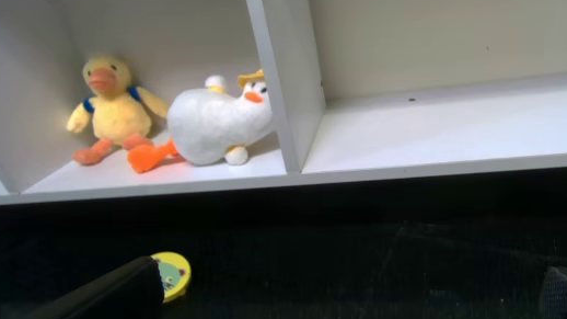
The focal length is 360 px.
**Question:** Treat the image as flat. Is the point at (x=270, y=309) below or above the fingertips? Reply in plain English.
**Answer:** In the image, the point at (x=270, y=309) is below the fingertips.

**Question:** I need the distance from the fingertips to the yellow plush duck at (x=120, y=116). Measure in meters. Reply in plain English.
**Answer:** My estimate: 0.420 m.

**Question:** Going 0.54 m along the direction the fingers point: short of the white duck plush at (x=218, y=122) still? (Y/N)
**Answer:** N.

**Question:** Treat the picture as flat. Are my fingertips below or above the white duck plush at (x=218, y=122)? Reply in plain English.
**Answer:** The fingertips appear below the white duck plush at (x=218, y=122) in the picture.

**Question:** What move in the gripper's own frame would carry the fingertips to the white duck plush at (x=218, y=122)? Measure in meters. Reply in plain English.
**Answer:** You'd move 0.114 m left, 0.059 m down and 0.243 m forward.

